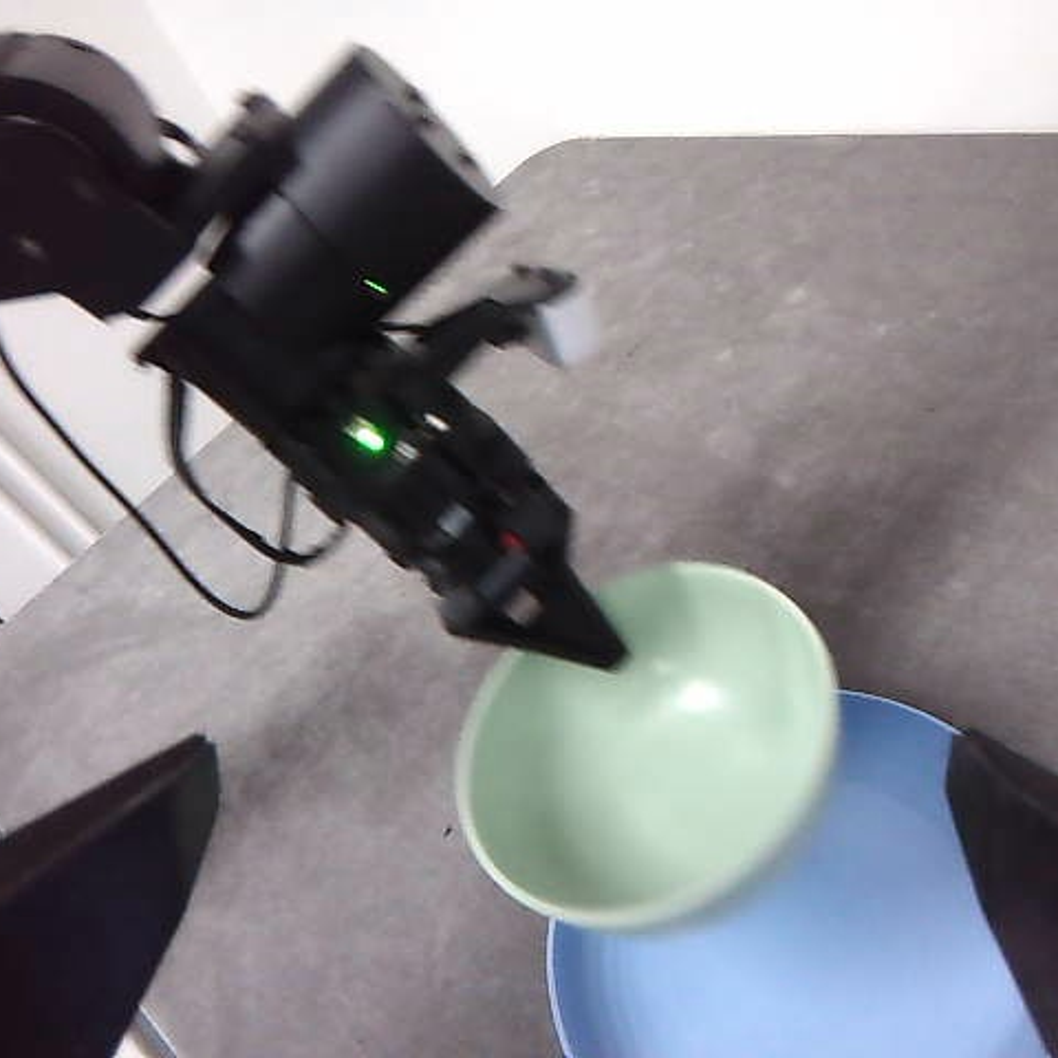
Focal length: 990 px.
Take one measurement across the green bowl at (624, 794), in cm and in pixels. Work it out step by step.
Real span ≈ 13.9 cm
Edge pixels: (482, 866), (819, 636)
Apparent span = √((819 − 482)² + (866 − 636)²) = 408 px
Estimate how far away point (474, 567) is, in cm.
33.5
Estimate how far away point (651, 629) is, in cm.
39.3
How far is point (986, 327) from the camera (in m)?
0.596
